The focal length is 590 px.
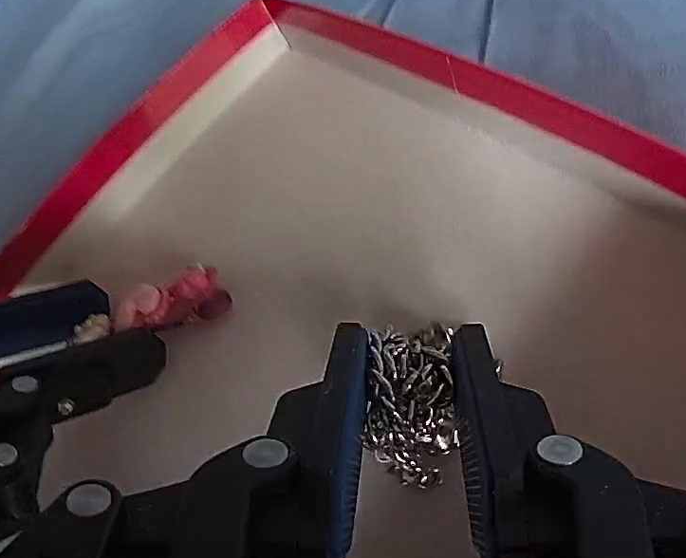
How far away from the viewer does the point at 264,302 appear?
6.84 inches

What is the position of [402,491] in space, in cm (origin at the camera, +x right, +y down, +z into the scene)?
(1.3, 5.1, 13.2)

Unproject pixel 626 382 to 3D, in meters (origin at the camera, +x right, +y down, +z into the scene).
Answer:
(0.064, 0.026, 0.122)

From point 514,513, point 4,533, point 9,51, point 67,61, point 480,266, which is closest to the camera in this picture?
point 514,513

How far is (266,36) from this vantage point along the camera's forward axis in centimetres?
21.5

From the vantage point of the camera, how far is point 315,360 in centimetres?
15.8

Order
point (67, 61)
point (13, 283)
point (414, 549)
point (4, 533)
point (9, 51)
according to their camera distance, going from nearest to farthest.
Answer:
point (4, 533) < point (414, 549) < point (13, 283) < point (67, 61) < point (9, 51)

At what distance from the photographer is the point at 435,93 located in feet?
0.566

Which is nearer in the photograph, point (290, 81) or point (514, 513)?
point (514, 513)

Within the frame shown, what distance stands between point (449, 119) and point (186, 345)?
0.354ft

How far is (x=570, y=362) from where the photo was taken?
130mm

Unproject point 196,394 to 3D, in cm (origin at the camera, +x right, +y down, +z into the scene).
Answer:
(-4.3, 3.5, 16.7)

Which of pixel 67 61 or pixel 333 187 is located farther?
pixel 67 61

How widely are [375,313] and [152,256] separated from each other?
8.8 cm

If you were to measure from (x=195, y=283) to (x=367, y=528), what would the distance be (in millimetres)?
84

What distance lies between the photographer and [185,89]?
20.8 cm

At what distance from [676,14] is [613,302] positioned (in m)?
0.097

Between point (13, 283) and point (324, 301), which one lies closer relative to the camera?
point (324, 301)

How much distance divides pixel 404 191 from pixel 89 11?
0.325 meters

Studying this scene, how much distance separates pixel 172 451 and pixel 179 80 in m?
0.132

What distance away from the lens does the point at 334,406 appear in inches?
3.68

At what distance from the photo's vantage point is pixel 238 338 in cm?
17.1

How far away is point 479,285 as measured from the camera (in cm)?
14.9
